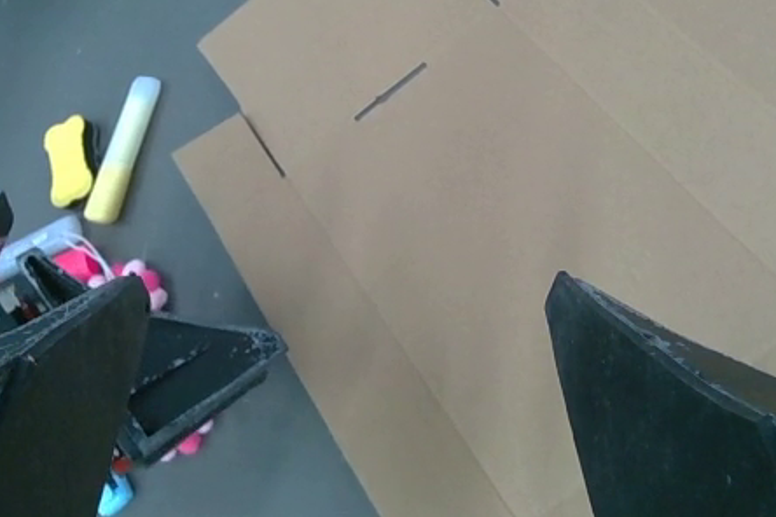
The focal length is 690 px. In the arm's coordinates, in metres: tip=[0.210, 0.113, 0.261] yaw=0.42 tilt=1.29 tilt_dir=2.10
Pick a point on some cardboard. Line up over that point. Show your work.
Cardboard: at (645, 109)
Going straight down, the gripper lands at: (514, 404)
Offset right in the picture ≈ 0.089 m
Offset up in the picture ≈ 0.162 m
Picture right, in the arm's axes = (cos(yaw), sin(yaw)) = (cos(0.42), sin(0.42)) = (0.913, 0.408)
Picture up, in the arm's axes = (-sin(yaw), cos(yaw)) = (-0.408, 0.913)
Move = offset right × picture right + offset up × picture up = 0.089 × (0.913, 0.408) + 0.162 × (-0.408, 0.913) = (0.015, 0.184) m
Target = tip + move = (0.210, 0.113) + (0.015, 0.184) = (0.225, 0.297) m
Length of the move = √(0.015² + 0.184²) = 0.185 m
Lined up before moving (within 0.02 m)? 0.185 ≥ 0.02, so no
